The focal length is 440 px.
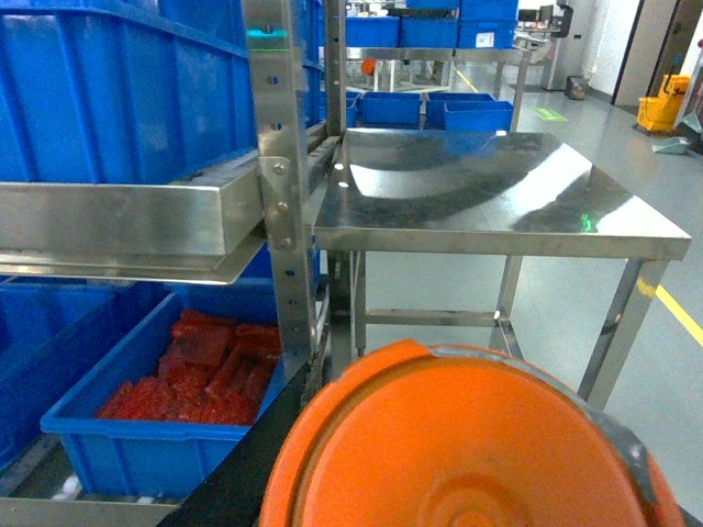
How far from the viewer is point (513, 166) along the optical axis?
923 mm

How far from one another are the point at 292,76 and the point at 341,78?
64.2cm

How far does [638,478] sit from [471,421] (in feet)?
0.090

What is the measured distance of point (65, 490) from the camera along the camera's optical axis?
755 millimetres

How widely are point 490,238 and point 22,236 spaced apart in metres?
0.571

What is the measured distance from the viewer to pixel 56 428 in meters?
0.677

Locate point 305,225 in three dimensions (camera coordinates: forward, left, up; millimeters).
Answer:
(584, 70, 64)

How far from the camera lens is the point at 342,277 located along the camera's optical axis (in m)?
0.725

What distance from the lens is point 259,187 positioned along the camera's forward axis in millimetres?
539

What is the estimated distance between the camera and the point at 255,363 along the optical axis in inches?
38.87

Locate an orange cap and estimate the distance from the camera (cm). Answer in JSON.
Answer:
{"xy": [461, 444], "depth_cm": 7.8}

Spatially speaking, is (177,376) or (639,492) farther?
(177,376)

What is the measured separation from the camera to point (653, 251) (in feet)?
2.113

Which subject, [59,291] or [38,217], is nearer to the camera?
[38,217]

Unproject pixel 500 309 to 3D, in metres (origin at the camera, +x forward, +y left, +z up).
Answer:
(1.437, -0.459, -0.114)

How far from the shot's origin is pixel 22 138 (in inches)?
15.97

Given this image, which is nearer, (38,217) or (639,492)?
(639,492)

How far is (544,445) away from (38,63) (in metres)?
0.483
